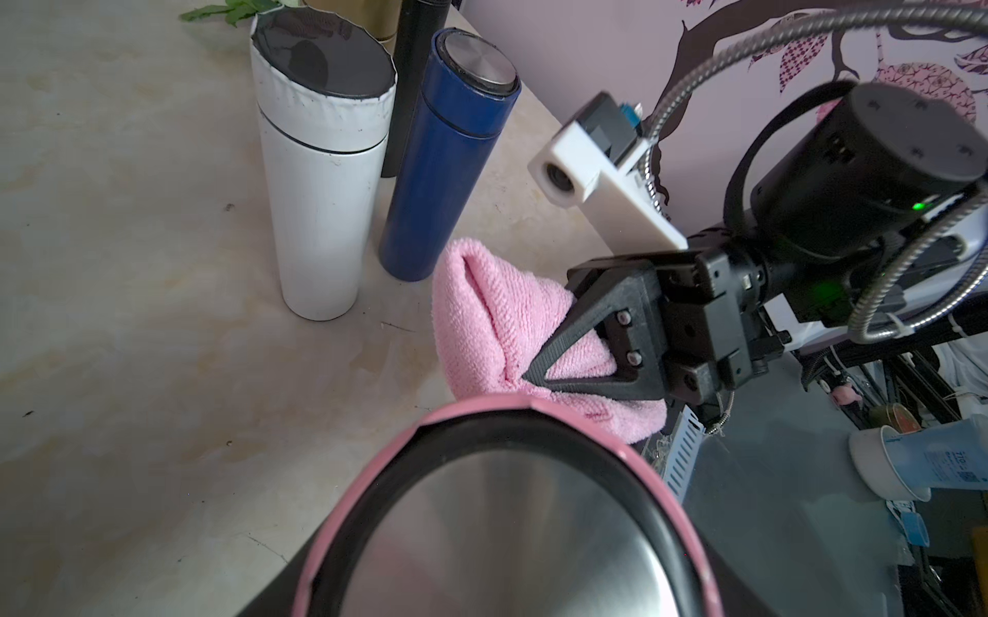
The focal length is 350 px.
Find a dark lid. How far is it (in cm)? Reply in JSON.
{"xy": [324, 52], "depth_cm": 16.0}
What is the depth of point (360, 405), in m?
0.308
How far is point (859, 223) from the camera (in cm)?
16.4
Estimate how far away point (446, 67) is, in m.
0.207
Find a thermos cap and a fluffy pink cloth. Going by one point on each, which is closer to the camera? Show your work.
Thermos cap: pixel (471, 56), depth: about 21.8 cm
Fluffy pink cloth: pixel (499, 309), depth: about 15.0 cm
Comparison: 15.0 < 21.8
Closer: fluffy pink cloth
